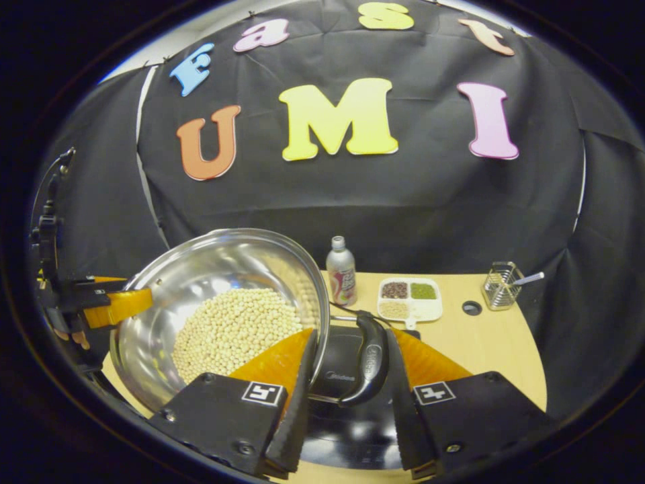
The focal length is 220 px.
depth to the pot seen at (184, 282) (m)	0.256
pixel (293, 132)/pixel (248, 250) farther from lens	pixel (293, 132)
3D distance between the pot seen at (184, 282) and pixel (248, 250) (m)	0.116
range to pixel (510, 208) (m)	0.489
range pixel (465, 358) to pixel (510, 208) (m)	0.545
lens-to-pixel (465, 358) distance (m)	0.293
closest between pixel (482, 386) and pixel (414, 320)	pixel (482, 386)
